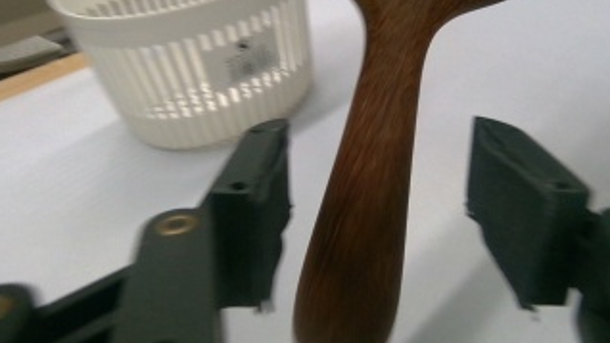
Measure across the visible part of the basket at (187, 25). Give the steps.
True size: about 14.3 cm
Edges: (64, 22), (305, 22)
Size in the image = 305 - 64 = 241 px
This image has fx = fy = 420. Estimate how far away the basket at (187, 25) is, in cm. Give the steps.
Depth = focal length * true size / size in the image = 420 * 14.3 / 241 = 24.9 cm
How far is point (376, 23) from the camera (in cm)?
11.0
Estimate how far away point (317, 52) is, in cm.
37.6
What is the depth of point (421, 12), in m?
0.110
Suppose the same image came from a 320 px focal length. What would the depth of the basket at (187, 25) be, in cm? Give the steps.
Depth = focal length * true size / size in the image = 320 * 14.3 / 241 = 19.0 cm
